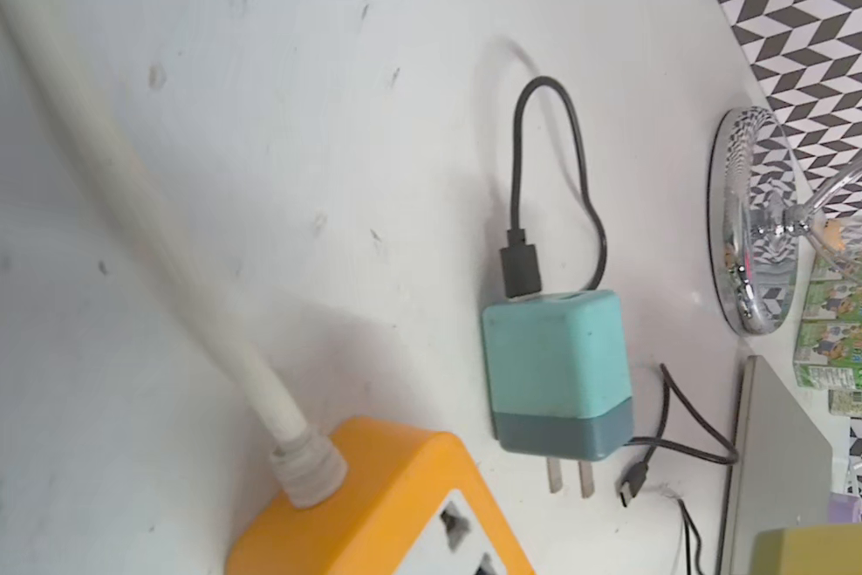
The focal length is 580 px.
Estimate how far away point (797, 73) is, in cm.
47.5
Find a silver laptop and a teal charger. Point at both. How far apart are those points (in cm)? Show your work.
Silver laptop: at (778, 479), depth ≈ 45.3 cm
Teal charger: at (557, 362), depth ≈ 18.7 cm
Offset in the image plane ≈ 22.1 cm
Depth offset = 45.3 − 18.7 = 26.6 cm
Distance = √(offset in the image plane² + depth offset²) = √(22.1² + 26.6²) = 34.6 cm
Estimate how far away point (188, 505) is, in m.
0.121
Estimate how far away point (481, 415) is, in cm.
19.9
